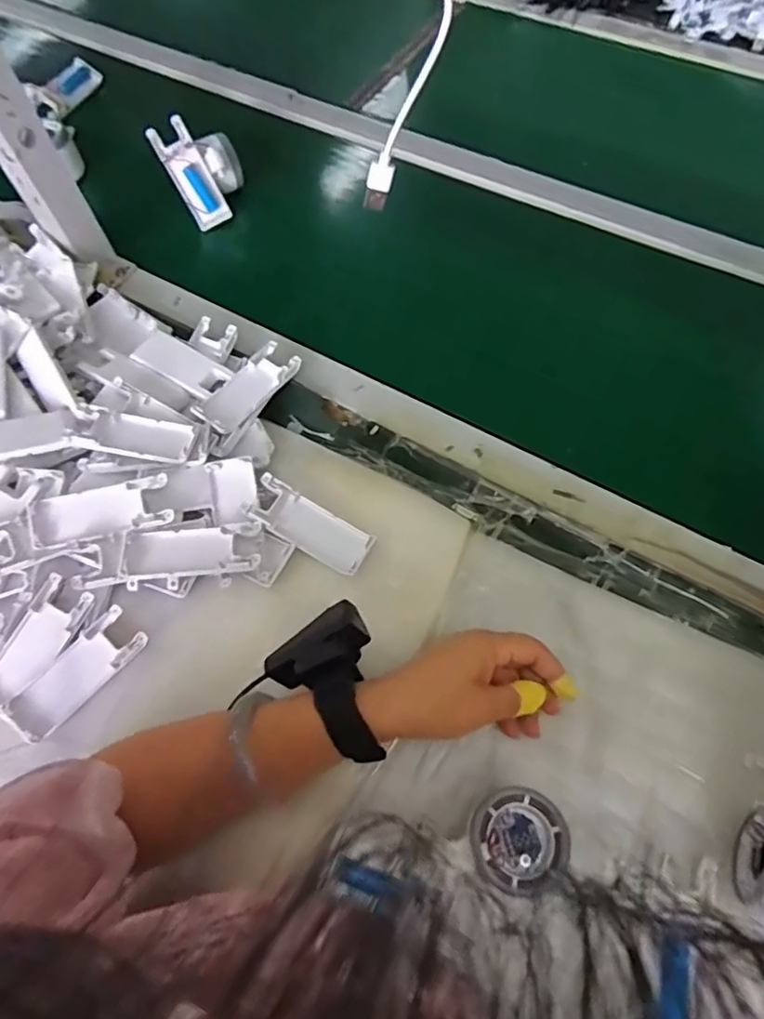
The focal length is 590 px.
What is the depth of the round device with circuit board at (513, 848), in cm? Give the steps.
Opposite edges: (519, 787), (519, 895)
Real span ≈ 6.6 cm
Span in the image = 895 − 787 = 108 px
Depth = focal length × real span / span in the image = 590 × 6.6 / 108 = 36.1 cm
